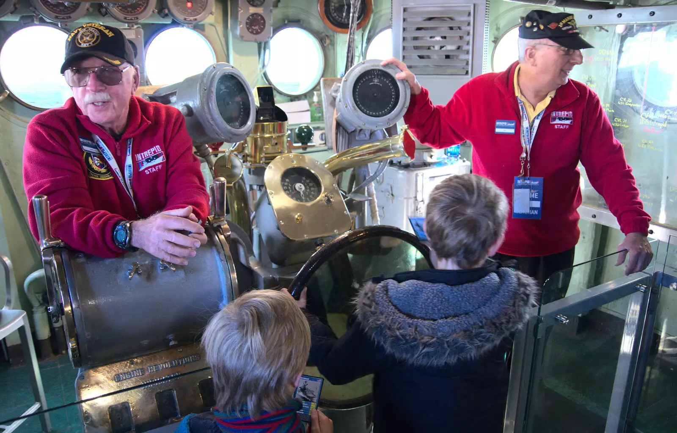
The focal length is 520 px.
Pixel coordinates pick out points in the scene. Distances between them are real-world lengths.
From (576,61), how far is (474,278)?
1.28 m

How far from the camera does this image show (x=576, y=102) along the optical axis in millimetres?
2080

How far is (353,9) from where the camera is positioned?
10.7ft

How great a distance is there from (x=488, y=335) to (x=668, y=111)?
261 centimetres

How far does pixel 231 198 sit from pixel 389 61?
111cm

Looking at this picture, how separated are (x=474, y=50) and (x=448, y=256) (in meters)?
2.26

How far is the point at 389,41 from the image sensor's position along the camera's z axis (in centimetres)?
522

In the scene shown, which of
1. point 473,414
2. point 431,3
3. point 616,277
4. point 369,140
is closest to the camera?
point 473,414

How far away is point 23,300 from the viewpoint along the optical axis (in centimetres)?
356

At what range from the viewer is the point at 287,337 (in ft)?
3.44

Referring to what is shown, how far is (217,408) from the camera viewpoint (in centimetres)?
109

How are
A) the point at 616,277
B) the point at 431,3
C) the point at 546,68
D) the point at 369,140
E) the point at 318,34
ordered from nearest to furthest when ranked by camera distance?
the point at 616,277 < the point at 546,68 < the point at 369,140 < the point at 431,3 < the point at 318,34

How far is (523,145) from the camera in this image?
2.12 m

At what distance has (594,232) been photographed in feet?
12.3

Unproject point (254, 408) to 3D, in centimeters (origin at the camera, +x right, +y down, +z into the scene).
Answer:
(-17, 39, 104)

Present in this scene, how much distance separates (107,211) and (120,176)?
0.12 metres

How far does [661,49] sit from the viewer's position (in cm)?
297

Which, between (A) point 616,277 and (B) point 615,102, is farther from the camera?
(B) point 615,102

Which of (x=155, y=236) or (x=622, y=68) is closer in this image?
(x=155, y=236)

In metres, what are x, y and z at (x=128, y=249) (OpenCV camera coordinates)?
(-0.59, 0.09, 1.46)

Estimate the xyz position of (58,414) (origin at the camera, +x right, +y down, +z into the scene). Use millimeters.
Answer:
(-555, 393, 1027)

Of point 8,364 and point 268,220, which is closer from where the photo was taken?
point 268,220

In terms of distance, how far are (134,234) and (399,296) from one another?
0.74 metres
